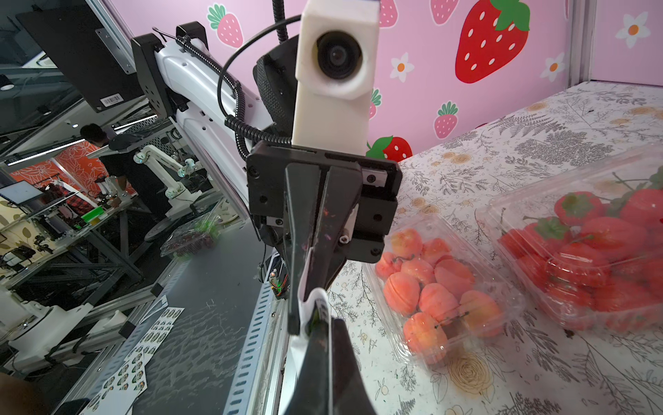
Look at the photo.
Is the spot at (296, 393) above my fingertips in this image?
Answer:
No.
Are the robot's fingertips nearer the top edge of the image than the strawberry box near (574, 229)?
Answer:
No.
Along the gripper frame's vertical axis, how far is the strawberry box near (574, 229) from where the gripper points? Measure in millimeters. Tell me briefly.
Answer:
It's 47 mm down.
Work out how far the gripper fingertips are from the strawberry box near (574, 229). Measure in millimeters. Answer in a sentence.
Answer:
The Euclidean distance from the gripper fingertips to the strawberry box near (574, 229) is 308 mm.
